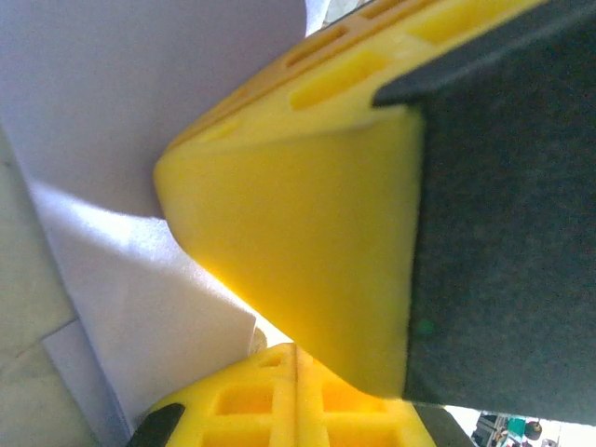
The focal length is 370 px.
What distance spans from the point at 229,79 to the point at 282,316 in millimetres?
38

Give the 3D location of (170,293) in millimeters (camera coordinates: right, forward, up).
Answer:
(-21, 62, -12)

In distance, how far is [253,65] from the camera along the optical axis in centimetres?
6.1

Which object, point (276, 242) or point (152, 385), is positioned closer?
point (276, 242)

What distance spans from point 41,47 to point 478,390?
0.061 m

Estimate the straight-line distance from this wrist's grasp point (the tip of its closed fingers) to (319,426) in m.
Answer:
0.037

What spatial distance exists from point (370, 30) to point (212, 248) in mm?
34

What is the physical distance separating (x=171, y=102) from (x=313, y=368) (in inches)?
2.22

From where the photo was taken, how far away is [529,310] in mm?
33

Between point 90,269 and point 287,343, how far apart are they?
5.2 centimetres

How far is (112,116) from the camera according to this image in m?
0.046

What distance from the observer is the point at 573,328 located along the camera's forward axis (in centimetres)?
3.4

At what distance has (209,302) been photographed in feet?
0.227

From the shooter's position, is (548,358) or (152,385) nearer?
(548,358)

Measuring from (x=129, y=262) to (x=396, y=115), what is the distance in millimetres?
45

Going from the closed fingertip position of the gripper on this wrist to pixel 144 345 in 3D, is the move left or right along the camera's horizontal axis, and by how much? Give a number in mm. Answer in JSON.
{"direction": "left", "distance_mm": 25}

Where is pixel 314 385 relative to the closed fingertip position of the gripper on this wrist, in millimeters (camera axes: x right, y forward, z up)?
(3, -24, 5)

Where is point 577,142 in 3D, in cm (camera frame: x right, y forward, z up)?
(1.9, 2.4, 0.6)

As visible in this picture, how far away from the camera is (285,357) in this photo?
0.265 feet

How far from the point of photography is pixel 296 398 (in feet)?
0.212

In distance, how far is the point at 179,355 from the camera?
0.067m

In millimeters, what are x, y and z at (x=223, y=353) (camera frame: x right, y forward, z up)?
(-14, 76, -27)

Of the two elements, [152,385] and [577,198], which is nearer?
[577,198]

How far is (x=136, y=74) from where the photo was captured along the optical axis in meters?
0.047
